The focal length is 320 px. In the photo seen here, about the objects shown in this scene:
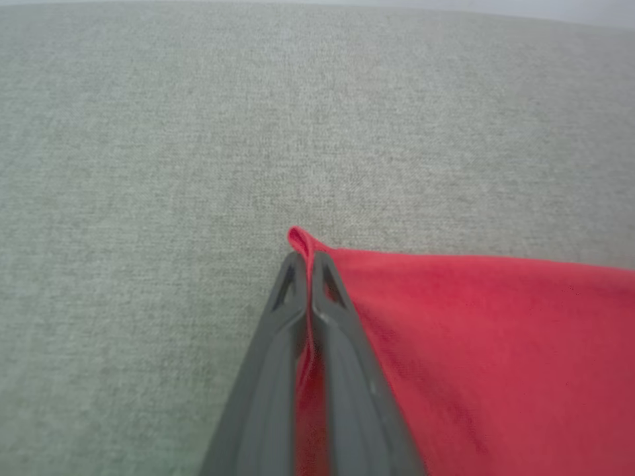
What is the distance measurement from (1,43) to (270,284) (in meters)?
0.207

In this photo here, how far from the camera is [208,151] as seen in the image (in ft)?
0.399

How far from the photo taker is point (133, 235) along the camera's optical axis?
0.335ft

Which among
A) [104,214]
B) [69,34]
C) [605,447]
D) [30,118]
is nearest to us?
[605,447]

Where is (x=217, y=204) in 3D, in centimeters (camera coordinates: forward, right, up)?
(11.0, -3.5, 1.2)

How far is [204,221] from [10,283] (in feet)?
0.212

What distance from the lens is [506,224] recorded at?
0.116m

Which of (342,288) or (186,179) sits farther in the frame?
(186,179)

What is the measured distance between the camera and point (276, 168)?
0.120 m

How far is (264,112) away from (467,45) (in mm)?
124

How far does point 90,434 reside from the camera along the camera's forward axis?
0.247 ft

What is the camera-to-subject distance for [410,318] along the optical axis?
0.319 feet

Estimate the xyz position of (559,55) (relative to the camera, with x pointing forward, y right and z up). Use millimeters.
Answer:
(182, 135, 102)

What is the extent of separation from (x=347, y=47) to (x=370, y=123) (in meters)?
0.059

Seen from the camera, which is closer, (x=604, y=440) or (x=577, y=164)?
(x=604, y=440)

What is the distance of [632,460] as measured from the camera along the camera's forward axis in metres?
0.082

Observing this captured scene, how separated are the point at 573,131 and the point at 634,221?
4.7cm

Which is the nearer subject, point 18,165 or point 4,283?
point 4,283

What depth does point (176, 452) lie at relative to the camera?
76 mm

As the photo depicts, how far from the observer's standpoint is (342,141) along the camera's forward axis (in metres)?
0.129

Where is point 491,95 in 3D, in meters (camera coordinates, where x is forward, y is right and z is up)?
(0.154, 0.081, 0.067)

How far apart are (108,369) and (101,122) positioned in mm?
101

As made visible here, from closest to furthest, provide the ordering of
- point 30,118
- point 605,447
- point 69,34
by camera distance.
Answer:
point 605,447
point 30,118
point 69,34
